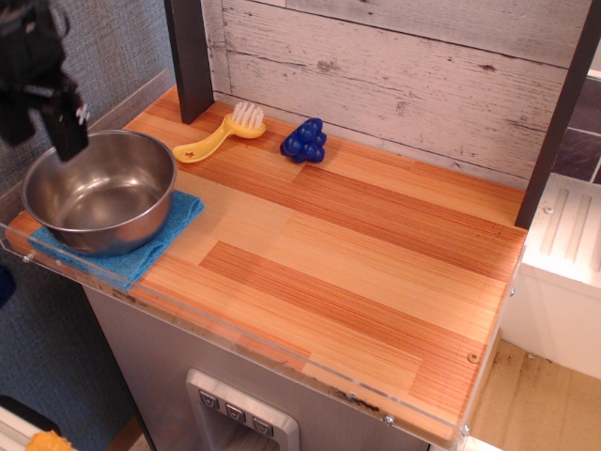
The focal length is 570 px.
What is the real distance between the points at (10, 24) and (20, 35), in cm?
1.0
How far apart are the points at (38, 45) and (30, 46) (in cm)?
0.6
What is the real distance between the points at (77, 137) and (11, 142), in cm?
5.9
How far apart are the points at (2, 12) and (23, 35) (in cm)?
2.0
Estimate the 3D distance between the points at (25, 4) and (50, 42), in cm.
3.0
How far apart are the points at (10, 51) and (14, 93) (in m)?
0.047
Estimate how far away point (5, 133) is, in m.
0.441
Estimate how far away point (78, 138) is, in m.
0.436
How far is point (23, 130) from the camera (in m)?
0.455
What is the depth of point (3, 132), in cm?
44.1
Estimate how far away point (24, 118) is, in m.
0.454
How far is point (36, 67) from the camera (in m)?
0.402
